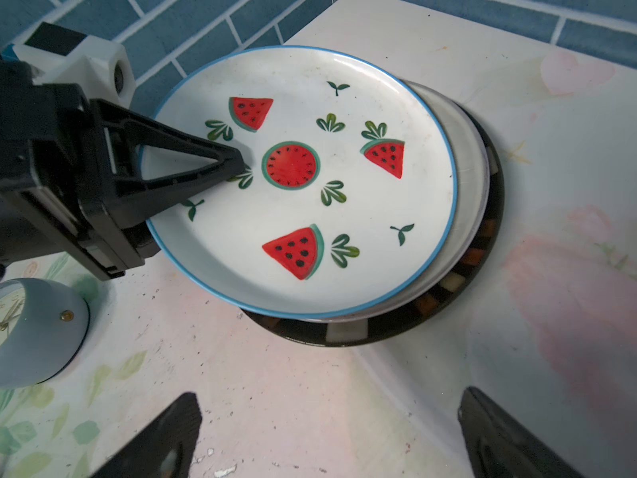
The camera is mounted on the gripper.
Question: Taking depth into account, what's the distance between the clock at (19, 331) and the grey plate at (470, 198)? [cm] Round it. Reply in plain English.
Answer: My estimate is 35 cm.

Question: Need to know the nearer one: the grey plate at (470, 198) or the clock at (19, 331). Reply in plain English.
Answer: The grey plate.

Question: How far off is the dark plate at (350, 331) from whoever took this picture? [cm] Round it. Reply in plain English.
Answer: I'd estimate 16 cm.

Question: Let me know the depth of the watermelon plate at (309, 215). [cm] Round it. Reply in plain English.
Answer: Roughly 18 cm from the viewpoint.

